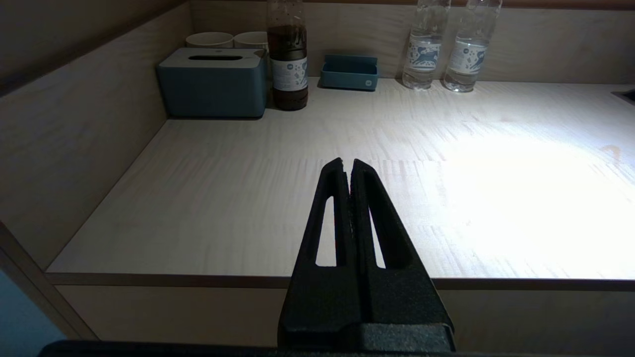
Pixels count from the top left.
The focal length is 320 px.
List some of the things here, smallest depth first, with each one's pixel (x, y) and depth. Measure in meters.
dark soda bottle: [286, 34], 0.510 m
blue tissue box: [194, 82], 0.515 m
clear water bottle: [477, 24], 0.601 m
clear water bottle: [430, 22], 0.603 m
white paper cup: [203, 39], 0.619 m
white paper cup: [258, 39], 0.642 m
blue tissue box: [339, 71], 0.689 m

